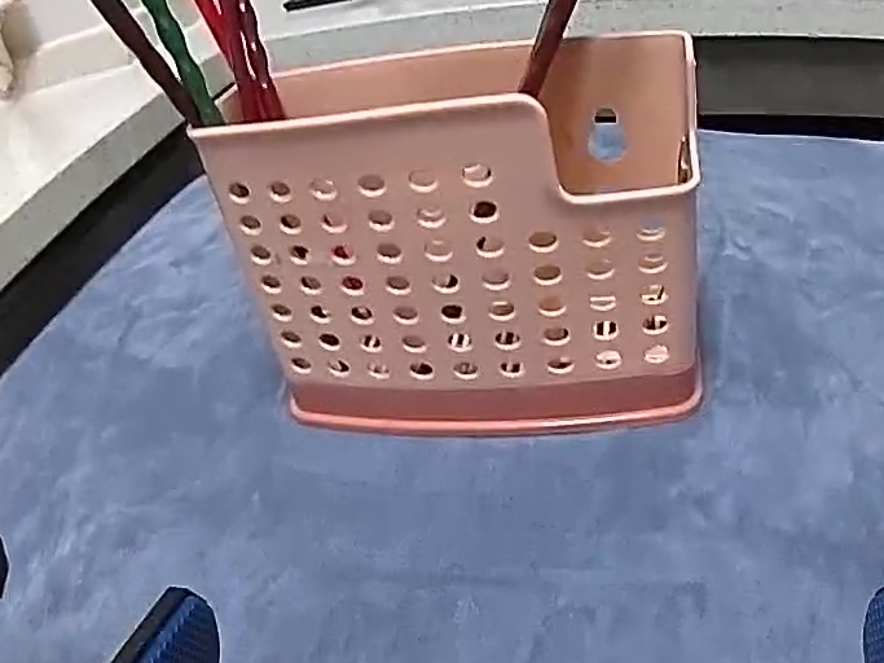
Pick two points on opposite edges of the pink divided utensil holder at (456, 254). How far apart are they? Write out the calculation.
Real size ≈ 16.0 cm
Edges: (439, 49), (467, 434)
Apparent size = √((467 − 439)² + (434 − 49)²) = 386 px
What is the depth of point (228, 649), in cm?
26.7
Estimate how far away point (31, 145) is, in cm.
61.1
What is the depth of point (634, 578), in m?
0.276
